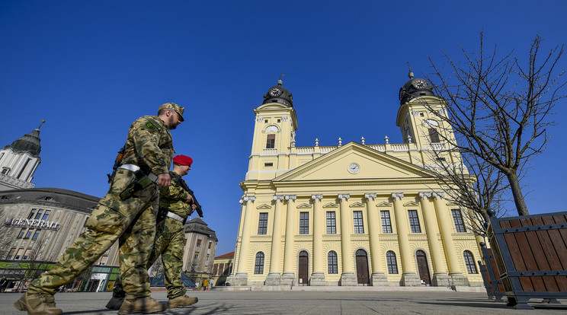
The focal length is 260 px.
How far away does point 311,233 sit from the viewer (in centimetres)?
2239

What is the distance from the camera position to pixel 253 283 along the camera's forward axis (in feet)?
68.2

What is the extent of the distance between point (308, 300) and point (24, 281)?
37.0 metres

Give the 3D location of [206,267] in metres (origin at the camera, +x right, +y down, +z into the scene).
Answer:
(-14.95, 21.29, 49.31)

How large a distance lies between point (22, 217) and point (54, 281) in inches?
1781

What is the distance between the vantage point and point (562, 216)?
350cm

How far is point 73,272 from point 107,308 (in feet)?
2.61

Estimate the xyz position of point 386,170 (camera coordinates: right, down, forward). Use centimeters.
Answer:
(972, 125, 2400)

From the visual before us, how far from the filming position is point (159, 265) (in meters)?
43.1

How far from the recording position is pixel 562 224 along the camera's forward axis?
11.2 ft

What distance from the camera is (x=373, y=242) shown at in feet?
68.7

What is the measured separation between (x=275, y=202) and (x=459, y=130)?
18985 mm

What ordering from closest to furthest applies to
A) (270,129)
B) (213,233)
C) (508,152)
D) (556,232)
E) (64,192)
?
(556,232) < (508,152) < (270,129) < (64,192) < (213,233)

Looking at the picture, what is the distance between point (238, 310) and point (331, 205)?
21336 mm

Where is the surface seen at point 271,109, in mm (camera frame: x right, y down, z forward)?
(-1378, -5555, 29750)

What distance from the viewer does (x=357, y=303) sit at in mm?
4105

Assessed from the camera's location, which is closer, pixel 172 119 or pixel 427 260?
pixel 172 119

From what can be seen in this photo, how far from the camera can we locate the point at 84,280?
30.0 meters

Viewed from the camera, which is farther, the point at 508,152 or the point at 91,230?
the point at 508,152

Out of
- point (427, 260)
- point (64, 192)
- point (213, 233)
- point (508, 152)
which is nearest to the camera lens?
point (508, 152)

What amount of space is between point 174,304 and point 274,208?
2117 centimetres

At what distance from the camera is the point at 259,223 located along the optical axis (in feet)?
77.2

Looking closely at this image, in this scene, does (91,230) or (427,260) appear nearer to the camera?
(91,230)
